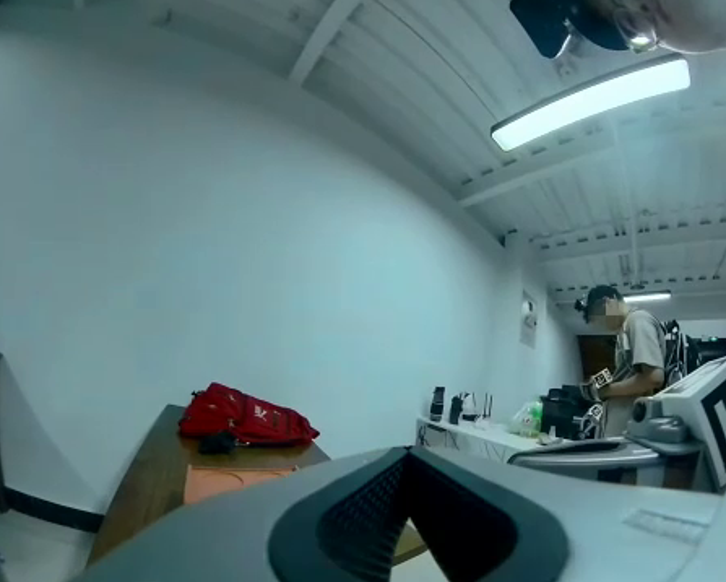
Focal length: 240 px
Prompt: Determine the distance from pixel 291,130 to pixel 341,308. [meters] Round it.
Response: approx. 1.1 meters

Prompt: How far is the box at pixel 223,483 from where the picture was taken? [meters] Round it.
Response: approx. 0.4 meters

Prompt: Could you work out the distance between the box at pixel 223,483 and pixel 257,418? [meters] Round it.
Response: approx. 0.5 meters

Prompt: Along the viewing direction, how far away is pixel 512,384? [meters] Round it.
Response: approx. 2.0 meters

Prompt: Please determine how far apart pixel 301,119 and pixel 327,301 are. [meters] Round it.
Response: approx. 1.1 meters

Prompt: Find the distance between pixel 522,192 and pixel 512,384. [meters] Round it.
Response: approx. 1.8 meters

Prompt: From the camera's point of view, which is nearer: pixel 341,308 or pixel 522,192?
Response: pixel 341,308

